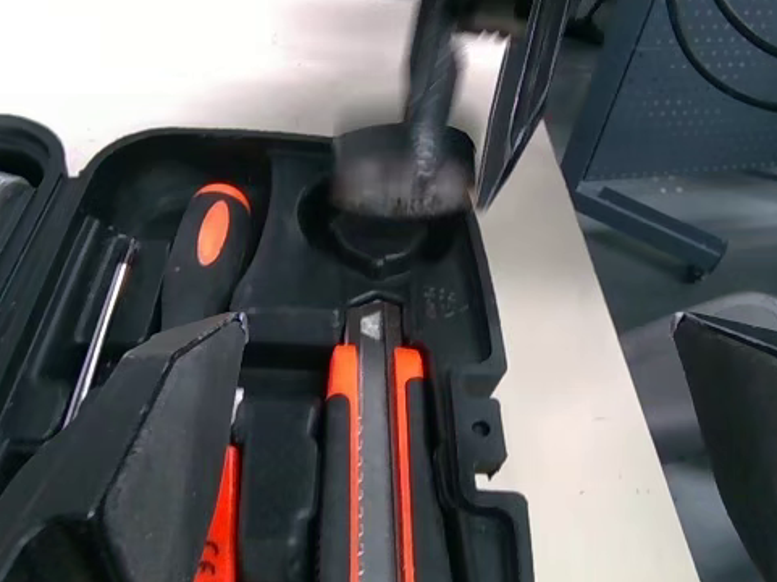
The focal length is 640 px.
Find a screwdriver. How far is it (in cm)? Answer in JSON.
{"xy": [210, 243], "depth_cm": 20.9}
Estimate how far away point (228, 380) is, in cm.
9.6
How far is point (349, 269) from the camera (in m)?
0.216
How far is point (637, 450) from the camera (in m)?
0.203
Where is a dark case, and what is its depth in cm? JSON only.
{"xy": [25, 277], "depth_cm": 19.2}
